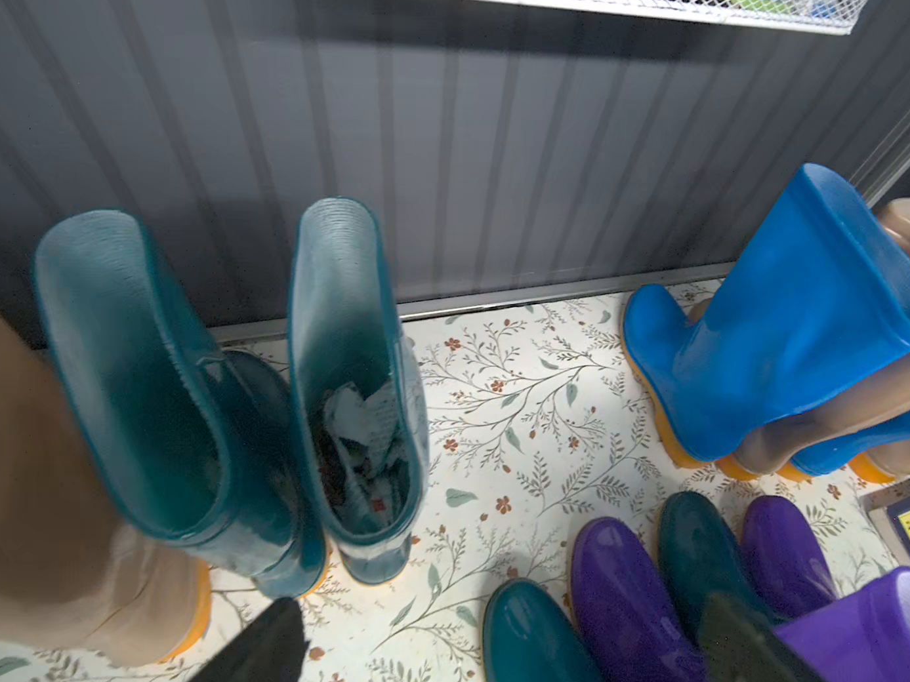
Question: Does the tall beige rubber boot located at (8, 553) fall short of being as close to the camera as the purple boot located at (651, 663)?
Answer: No

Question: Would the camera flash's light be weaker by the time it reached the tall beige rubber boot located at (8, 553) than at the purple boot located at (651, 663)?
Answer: No

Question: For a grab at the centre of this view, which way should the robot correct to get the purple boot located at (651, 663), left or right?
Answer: Right

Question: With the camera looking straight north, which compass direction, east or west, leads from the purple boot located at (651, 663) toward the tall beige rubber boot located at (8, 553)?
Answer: West

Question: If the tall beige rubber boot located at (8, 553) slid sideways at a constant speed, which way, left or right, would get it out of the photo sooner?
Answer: Left

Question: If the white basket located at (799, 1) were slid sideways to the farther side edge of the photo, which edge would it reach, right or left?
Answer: Left

